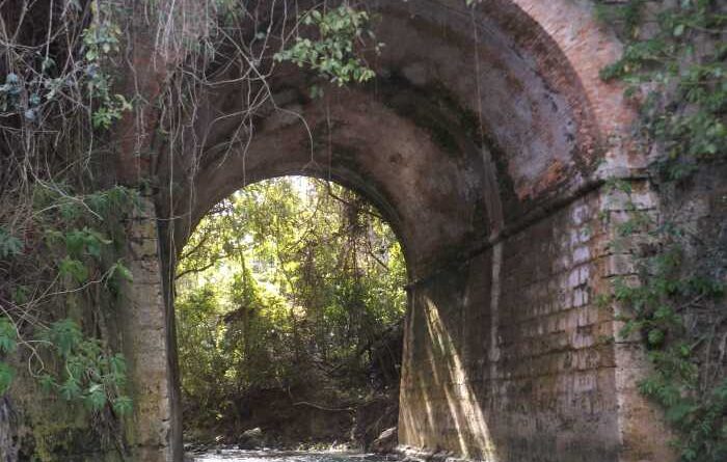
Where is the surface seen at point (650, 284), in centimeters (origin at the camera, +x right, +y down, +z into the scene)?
(226, 43, 634)

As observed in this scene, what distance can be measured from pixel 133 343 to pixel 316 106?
4.28 meters

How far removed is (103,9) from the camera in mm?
5707

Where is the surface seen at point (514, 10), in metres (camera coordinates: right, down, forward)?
(1.30, -1.89, 6.92)

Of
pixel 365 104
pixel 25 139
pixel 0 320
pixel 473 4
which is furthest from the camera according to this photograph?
pixel 365 104

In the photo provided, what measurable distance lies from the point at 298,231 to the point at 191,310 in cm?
392

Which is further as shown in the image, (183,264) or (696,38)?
(183,264)

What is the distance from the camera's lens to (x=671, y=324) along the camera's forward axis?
629 centimetres

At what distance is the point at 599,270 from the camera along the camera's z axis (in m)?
6.71

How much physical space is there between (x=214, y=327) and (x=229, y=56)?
1251 centimetres

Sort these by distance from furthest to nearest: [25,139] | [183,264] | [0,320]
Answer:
[183,264] → [25,139] → [0,320]

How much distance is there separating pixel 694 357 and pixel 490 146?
3525 mm

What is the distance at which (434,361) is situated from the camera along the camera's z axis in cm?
1152

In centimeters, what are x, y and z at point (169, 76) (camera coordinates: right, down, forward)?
(-152, -122, 633)

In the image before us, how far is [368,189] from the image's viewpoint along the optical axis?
40.7 feet

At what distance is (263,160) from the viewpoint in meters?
11.2

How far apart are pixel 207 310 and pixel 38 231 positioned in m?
13.1

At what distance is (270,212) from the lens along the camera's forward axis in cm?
1476

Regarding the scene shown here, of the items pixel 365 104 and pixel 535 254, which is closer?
pixel 535 254

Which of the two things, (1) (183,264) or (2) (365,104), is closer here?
(2) (365,104)

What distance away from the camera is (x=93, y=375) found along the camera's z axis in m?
5.23

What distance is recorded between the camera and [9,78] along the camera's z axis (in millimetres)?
5312

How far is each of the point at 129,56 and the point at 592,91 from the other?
3.86m
